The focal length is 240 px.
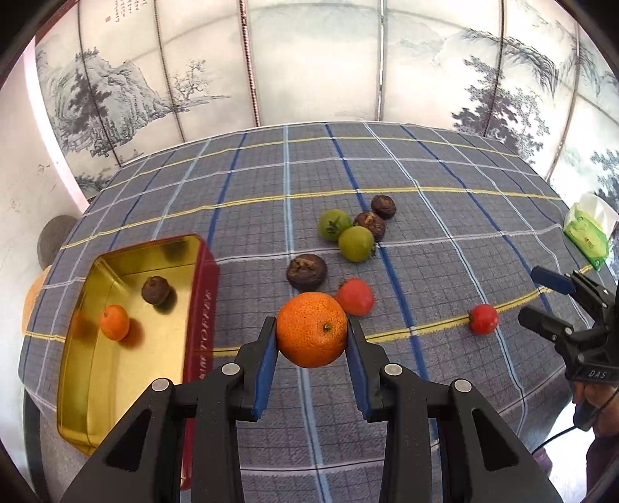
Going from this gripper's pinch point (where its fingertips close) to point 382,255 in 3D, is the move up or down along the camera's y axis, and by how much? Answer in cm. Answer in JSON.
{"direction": "up", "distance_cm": 4.1}

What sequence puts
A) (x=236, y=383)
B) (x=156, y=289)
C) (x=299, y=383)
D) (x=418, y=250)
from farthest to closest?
(x=418, y=250), (x=156, y=289), (x=299, y=383), (x=236, y=383)

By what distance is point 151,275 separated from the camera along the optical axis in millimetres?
264

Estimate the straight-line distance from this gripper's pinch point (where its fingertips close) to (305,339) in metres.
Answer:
0.031

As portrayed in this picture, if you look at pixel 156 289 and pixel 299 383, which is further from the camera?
pixel 156 289

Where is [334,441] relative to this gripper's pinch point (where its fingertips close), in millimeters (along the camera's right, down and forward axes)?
(19, 109, 19)

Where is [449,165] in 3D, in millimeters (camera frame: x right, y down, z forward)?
(298, -205, 415)

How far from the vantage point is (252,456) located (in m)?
0.142

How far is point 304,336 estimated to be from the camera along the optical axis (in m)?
0.099

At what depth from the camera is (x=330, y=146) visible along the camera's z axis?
46.3 centimetres

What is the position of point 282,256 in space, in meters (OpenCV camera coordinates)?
(-0.032, -0.006, 0.275)

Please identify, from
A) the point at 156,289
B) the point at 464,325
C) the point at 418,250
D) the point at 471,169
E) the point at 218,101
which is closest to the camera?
the point at 464,325

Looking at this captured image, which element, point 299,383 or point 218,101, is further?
point 218,101

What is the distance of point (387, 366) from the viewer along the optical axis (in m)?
0.076

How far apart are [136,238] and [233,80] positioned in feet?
2.569

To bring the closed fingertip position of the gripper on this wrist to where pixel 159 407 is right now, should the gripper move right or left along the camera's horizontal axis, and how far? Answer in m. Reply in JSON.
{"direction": "left", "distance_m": 0.045}

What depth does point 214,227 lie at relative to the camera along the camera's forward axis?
315 millimetres

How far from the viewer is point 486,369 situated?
0.170 m

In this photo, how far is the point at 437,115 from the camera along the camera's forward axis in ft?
2.488

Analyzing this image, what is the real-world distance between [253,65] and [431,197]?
81.5 cm

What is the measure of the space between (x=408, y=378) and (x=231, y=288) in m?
0.217

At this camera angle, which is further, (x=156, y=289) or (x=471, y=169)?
(x=471, y=169)

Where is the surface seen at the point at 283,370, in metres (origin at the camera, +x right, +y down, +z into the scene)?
(-0.023, 0.095, 0.192)

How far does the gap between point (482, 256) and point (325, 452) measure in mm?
294

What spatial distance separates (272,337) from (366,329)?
0.135 meters

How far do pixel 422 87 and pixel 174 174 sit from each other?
0.934m

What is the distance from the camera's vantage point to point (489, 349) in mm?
183
